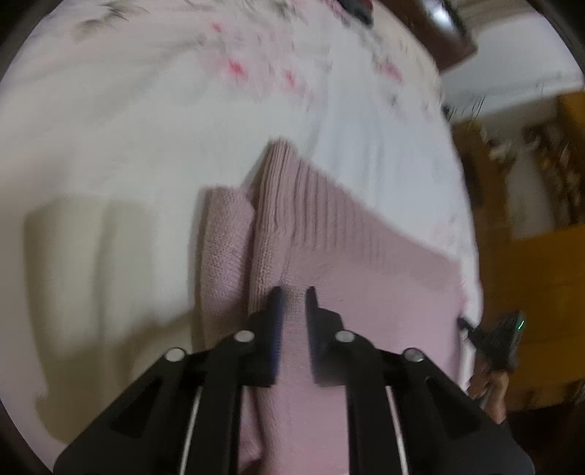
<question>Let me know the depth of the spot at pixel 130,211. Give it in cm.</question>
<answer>8.2 cm.</answer>
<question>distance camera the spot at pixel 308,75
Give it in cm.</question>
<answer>19.6 cm.</answer>
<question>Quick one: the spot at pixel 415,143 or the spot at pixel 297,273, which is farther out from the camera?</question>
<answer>The spot at pixel 415,143.</answer>
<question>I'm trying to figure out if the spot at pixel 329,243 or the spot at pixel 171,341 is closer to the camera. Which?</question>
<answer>The spot at pixel 171,341.</answer>
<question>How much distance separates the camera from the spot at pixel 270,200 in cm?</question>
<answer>13.1 cm.</answer>
